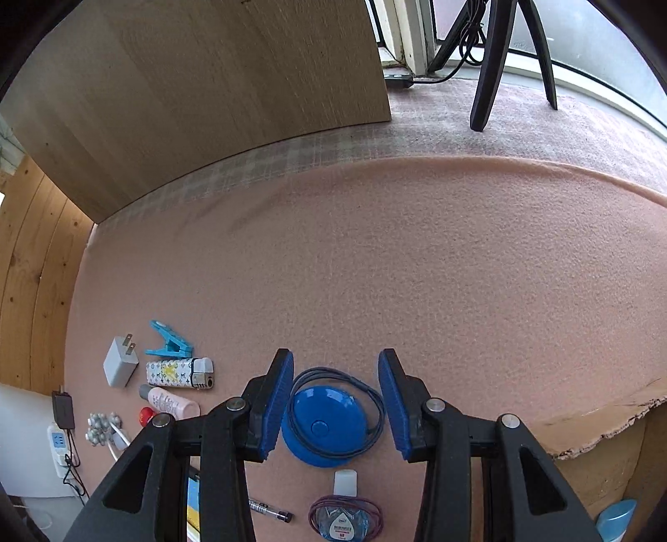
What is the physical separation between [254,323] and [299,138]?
0.18 metres

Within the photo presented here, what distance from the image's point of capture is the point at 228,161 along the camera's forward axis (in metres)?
0.24

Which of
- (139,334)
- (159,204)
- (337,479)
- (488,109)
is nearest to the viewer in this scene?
(337,479)

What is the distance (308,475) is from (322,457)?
0.03m

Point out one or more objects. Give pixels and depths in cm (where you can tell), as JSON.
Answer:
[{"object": "pink tube", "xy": [173, 402], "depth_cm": 15.4}, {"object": "torn-rimmed cardboard box", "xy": [600, 430]}, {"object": "patterned lighter", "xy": [179, 373], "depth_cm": 16.7}, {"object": "round blue tape measure", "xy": [323, 430], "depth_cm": 12.7}]

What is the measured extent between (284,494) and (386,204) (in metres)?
0.21

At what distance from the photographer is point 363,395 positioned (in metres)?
0.14

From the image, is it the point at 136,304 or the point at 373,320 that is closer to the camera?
the point at 373,320

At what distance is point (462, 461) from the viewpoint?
5.1 cm

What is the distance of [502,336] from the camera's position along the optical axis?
0.13m

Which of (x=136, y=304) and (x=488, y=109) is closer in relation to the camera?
(x=488, y=109)

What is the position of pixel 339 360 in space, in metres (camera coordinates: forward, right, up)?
(0.149, 0.003, -0.042)

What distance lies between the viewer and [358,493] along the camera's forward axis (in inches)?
4.81

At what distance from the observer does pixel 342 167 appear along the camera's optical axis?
0.19 m

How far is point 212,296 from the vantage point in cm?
18.9

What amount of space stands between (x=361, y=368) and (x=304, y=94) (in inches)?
8.74

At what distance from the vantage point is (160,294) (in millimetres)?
211

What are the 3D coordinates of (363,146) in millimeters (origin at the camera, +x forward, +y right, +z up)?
(194, 24, 122)
